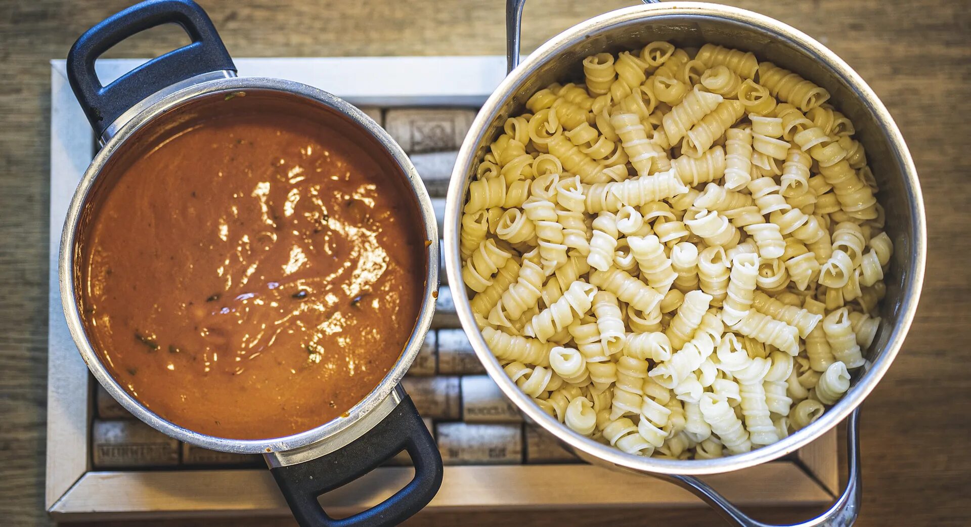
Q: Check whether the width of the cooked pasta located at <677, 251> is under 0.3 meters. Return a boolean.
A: true
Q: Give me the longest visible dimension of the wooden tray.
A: 0.430 meters
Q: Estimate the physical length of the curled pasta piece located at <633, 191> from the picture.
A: 0.046 meters
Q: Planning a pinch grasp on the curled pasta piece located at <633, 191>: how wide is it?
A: 0.013 meters
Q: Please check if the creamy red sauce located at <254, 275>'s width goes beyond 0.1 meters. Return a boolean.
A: true
